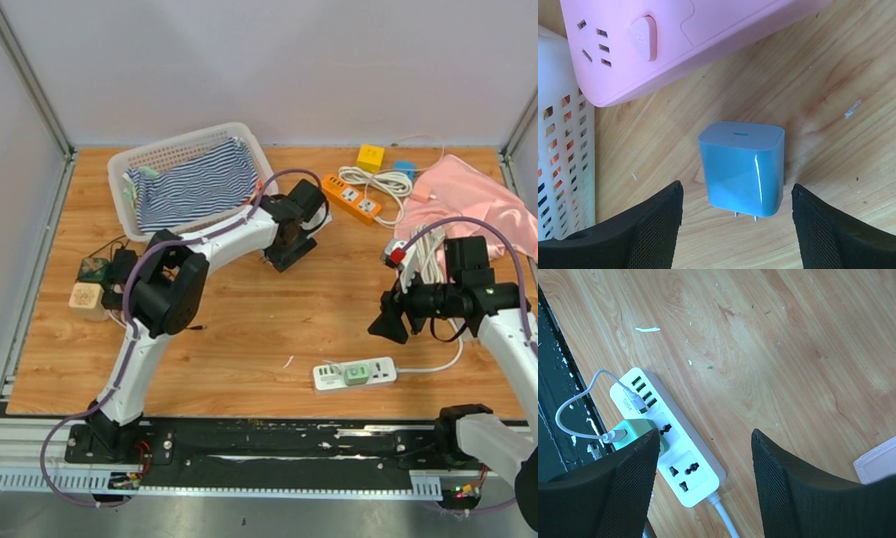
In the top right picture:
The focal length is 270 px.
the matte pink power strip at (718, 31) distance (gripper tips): 8.8 centimeters.
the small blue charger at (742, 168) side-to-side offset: Right 0.3 centimeters.
